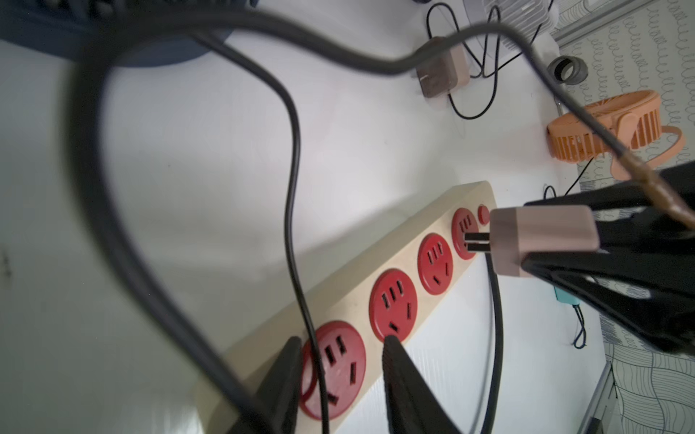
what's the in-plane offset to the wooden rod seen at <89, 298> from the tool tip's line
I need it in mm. wooden rod not found
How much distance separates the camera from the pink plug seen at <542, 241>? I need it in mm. about 129 mm
